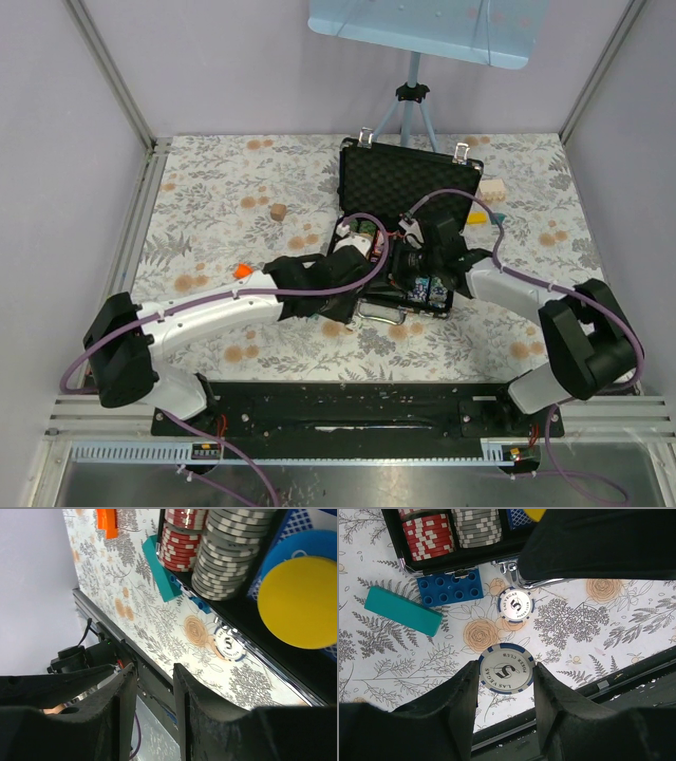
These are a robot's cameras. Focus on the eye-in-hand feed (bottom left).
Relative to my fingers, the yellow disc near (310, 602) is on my right.
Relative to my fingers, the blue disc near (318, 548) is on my right.
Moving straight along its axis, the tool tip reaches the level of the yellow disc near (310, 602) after 0.6 cm.
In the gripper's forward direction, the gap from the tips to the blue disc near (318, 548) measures 2.1 cm.
